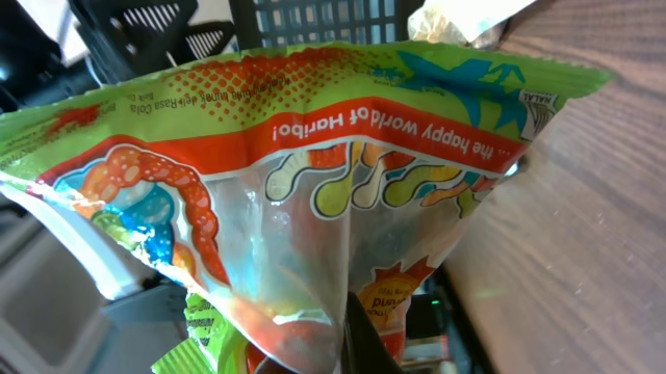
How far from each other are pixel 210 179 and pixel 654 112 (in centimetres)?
22.2

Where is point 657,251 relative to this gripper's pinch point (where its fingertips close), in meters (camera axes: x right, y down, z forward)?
(0.178, 0.001, 0.087)

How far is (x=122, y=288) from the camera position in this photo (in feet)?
1.36

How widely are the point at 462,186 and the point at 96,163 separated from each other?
85 millimetres

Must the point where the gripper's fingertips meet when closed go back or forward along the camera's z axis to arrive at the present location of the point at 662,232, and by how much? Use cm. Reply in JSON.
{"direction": "forward", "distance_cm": 8.3}

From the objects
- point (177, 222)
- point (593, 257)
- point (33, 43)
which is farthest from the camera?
point (33, 43)

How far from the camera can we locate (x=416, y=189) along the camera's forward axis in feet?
0.28

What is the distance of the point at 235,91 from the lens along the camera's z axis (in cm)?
7.5

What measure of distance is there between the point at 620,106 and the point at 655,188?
0.05 meters

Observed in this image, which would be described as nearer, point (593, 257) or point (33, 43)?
point (593, 257)

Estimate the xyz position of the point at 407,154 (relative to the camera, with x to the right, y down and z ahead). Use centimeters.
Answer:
(1.8, -0.7, 7.9)

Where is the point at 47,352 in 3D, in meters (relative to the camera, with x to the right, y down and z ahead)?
(-1.275, 0.758, 1.510)

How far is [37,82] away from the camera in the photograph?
0.32 meters

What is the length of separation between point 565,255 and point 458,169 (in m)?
0.23

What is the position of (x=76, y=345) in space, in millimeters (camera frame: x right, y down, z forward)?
(-1232, 782, 1625)

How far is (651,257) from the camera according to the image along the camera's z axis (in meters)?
0.18

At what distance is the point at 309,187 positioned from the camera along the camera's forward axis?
0.242 ft

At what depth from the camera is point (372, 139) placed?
0.07m

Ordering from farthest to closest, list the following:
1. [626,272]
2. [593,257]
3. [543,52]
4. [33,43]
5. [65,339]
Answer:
[65,339] > [33,43] > [543,52] > [593,257] > [626,272]

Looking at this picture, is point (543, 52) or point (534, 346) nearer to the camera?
point (543, 52)

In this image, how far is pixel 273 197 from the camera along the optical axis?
0.07 metres

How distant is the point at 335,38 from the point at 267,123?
1.502 feet

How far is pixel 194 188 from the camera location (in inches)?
2.90

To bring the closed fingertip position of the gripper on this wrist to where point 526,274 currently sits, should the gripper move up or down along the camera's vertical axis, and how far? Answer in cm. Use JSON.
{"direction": "down", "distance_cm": 4.9}

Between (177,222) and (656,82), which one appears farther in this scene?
(656,82)

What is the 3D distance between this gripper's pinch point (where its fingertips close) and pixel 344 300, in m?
0.02

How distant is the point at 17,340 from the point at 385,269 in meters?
1.98
